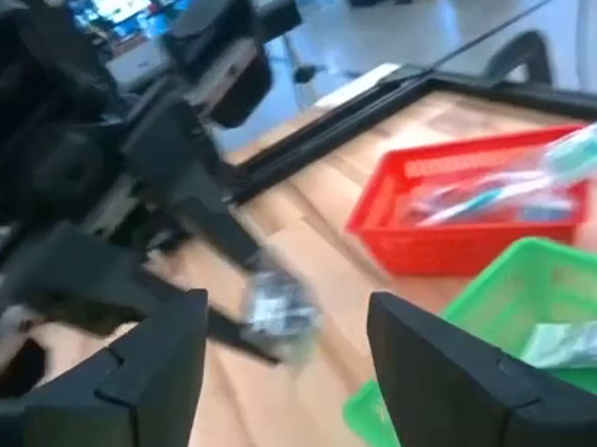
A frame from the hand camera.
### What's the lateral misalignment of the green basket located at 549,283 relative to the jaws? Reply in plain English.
To line the gripper up with the green basket located at 549,283, it needs to move 15.7 cm to the right.

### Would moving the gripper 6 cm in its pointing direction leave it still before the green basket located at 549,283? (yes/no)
yes

